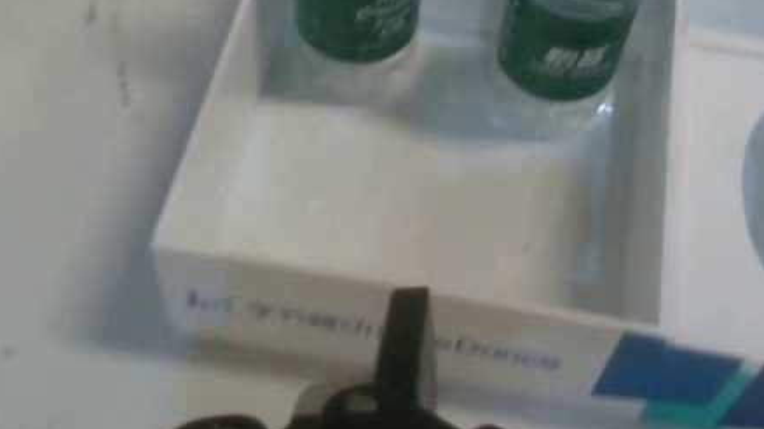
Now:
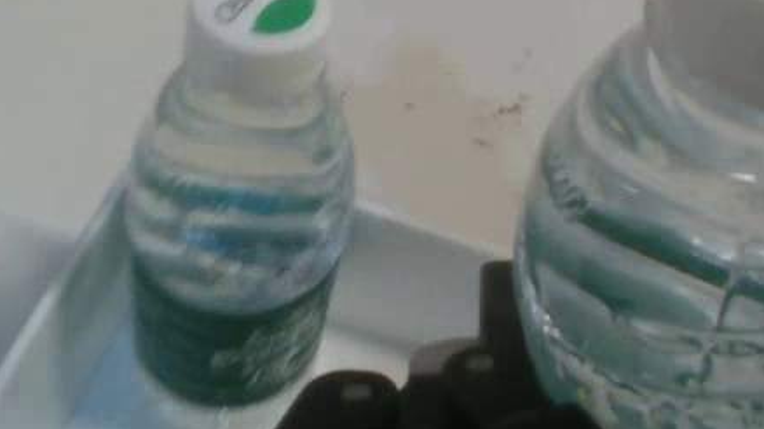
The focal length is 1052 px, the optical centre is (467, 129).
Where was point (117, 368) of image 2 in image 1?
[285, 61]
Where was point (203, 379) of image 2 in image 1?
[351, 35]
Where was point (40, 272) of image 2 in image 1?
[217, 12]
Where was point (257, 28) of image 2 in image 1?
out of view
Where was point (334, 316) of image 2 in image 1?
[423, 16]
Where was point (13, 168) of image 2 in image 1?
out of view
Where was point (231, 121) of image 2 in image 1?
out of view
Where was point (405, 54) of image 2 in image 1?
out of view
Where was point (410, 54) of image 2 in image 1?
out of view
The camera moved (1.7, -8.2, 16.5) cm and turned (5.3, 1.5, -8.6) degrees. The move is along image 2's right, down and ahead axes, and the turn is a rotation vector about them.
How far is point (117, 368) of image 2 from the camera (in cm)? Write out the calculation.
Same point in image 1: (285, 61)
Lens distortion: small
Without the rotation = (285, 61) rotated by (-5.3, -1.5, 8.6) degrees = (262, 129)
Parallax in y = 129 - 368 = -239 px
Pixels from centre = 129 - 129 = 0 px
Depth = (focal length * move down - pixels from centre * move ahead) / parallax = (1052 * (-8.2) - 0 * 16.5) / (-239) = (-8626.4 - 0) / (-239) = -8626.4 / (-239) = 36.1 cm
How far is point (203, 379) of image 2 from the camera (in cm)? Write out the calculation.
Same point in image 1: (351, 35)
Lens distortion: small
Without the rotation = (351, 35) rotated by (-5.3, -1.5, 8.6) degrees = (332, 114)
Parallax in y = 114 - 379 = -265 px
Pixels from centre = 114 - 129 = -15 px
Depth = (focal length * move down - pixels from centre * move ahead) / parallax = (1052 * (-8.2) - (-15) * 16.5) / (-265) = (-8626.4 - (-247.5)) / (-265) = -8378.9 / (-265) = 31.6 cm
